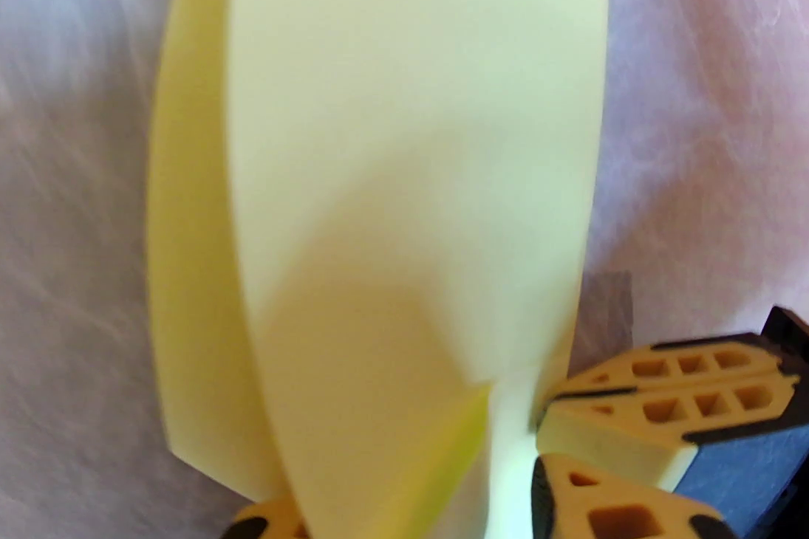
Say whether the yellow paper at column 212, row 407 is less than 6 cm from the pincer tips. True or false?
True.
